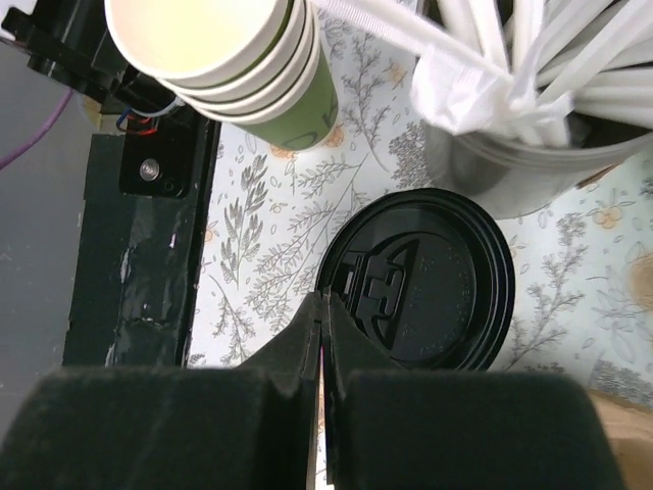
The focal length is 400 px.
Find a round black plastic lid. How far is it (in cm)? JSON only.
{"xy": [418, 265], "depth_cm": 22.3}
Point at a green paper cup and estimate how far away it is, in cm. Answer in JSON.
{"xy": [296, 123], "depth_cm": 25.1}
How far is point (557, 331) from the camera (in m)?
0.270
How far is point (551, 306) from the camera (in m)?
0.272
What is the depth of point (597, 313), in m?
0.265
